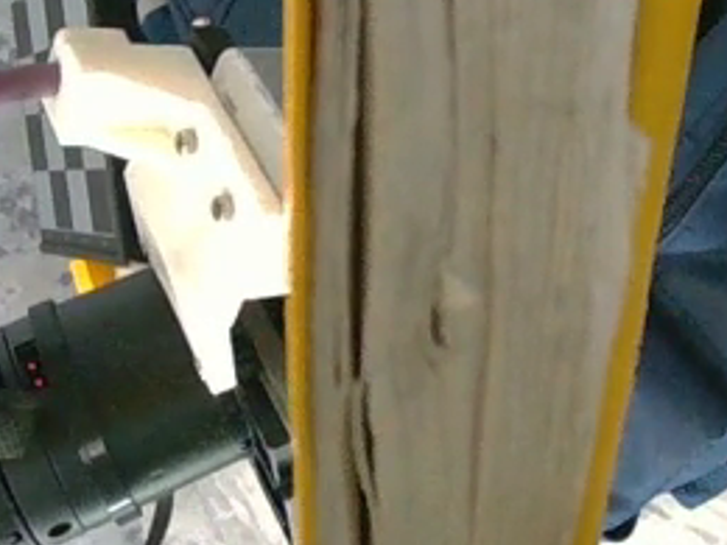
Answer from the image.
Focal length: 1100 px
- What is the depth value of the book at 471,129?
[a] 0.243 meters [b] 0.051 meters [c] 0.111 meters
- b
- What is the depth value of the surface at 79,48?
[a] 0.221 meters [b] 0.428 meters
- a
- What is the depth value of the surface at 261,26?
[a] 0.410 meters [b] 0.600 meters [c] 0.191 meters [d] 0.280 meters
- a
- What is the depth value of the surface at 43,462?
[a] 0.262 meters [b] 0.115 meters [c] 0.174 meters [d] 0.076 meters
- a
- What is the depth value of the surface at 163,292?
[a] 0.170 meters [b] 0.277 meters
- b
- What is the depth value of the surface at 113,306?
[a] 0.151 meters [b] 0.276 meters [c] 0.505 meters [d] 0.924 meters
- b
